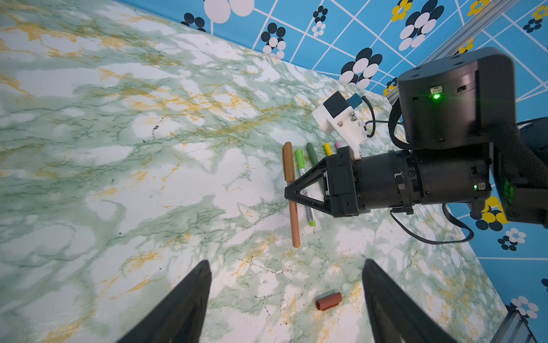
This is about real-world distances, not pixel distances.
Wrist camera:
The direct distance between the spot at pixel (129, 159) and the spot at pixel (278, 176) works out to 21.3 cm.
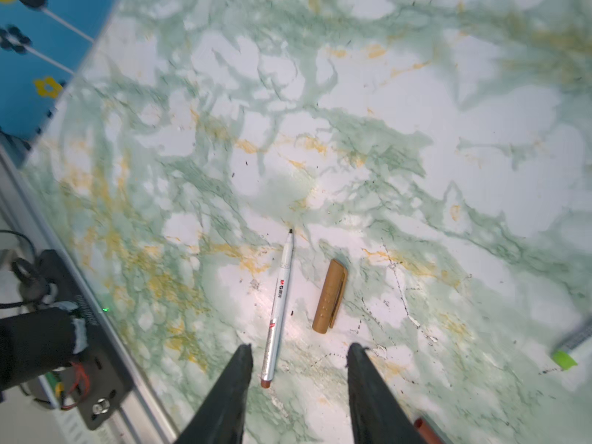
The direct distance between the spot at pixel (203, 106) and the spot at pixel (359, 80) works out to 16.3 cm.
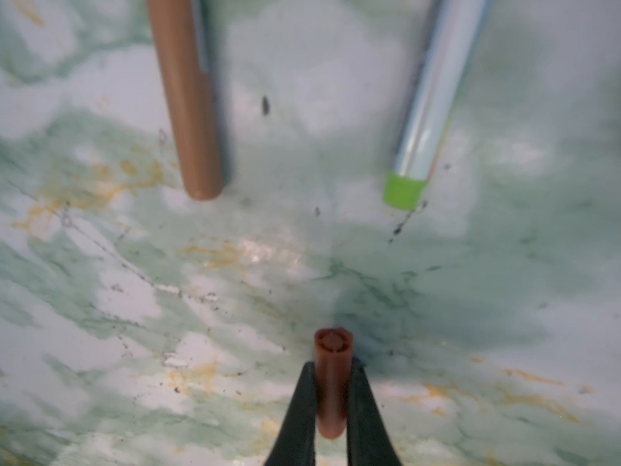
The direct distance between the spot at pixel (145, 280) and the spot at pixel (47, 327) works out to 6.7 cm.
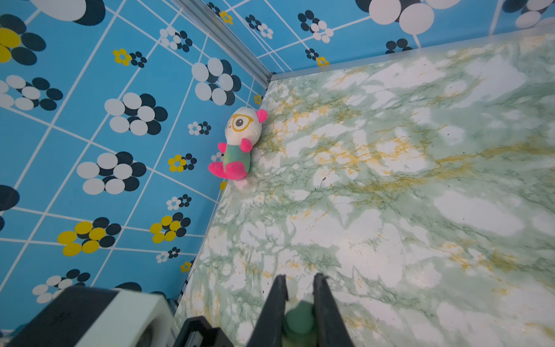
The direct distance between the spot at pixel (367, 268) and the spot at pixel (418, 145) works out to 19.5 cm.
